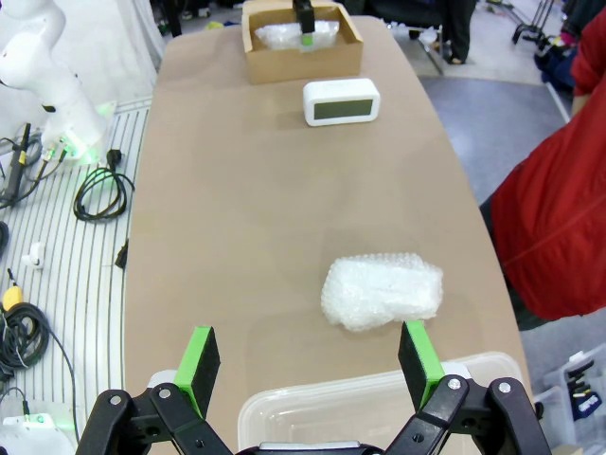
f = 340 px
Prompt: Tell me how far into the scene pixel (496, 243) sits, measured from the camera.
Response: 27.4 inches

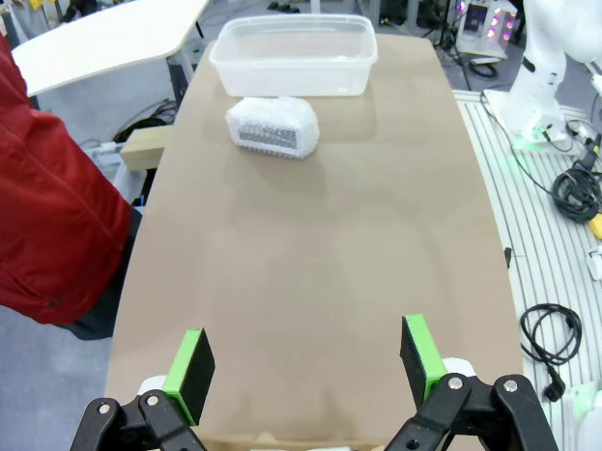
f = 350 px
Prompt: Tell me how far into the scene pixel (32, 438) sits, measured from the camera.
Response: 44.1 inches

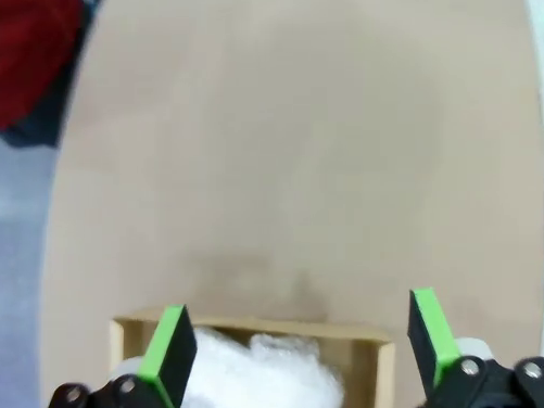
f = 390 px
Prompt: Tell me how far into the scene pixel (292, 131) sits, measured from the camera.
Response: 16.6 inches

